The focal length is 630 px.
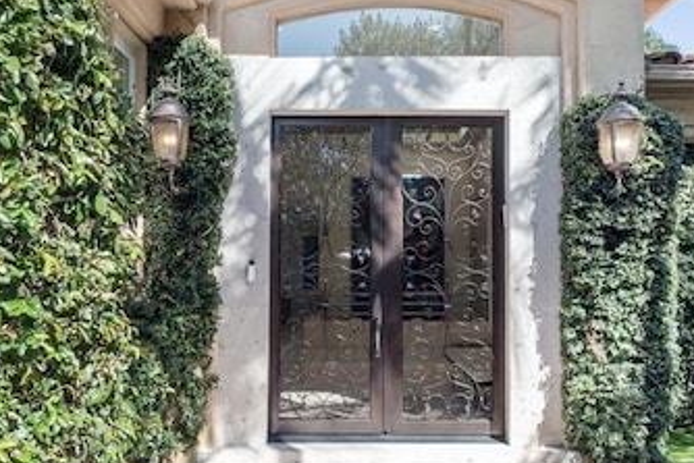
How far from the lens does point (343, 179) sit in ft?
22.5

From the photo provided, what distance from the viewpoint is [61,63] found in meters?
3.42

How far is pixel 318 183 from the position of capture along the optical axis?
6.85 m

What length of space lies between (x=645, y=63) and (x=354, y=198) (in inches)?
139

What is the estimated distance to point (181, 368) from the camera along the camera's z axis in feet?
20.3

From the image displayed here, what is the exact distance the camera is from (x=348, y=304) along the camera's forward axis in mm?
6857

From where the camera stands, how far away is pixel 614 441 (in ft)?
20.0

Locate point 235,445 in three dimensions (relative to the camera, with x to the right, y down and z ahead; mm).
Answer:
(-1179, 2237, 6679)

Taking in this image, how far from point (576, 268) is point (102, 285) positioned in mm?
4513

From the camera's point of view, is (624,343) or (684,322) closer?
(624,343)

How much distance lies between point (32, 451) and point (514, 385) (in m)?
4.84

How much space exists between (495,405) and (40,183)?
17.4 ft

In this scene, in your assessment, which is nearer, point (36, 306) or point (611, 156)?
point (36, 306)

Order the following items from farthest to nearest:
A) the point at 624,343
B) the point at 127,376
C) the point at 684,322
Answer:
the point at 684,322
the point at 624,343
the point at 127,376

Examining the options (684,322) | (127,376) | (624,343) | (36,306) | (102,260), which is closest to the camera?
(36,306)

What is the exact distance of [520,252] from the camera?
6722mm

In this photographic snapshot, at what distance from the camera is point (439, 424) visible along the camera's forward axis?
22.6 feet

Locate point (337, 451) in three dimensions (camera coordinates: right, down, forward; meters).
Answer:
(-0.11, 2.25, 6.58)

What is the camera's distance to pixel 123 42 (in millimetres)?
6027

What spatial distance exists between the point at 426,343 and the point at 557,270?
158 cm

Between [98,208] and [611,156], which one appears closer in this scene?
[98,208]

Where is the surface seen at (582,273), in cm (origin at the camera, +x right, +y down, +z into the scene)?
(232, 40, 629)

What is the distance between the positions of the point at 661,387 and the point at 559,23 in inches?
153
